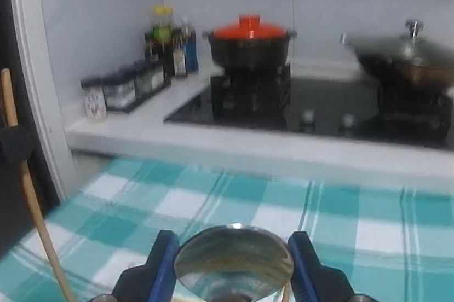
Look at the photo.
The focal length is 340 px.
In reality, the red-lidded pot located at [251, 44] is 0.201 meters wide.
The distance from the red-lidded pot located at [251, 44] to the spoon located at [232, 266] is 0.739 meters.
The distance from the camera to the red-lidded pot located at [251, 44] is 0.780 meters.
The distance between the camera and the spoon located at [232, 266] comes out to 0.101 meters.
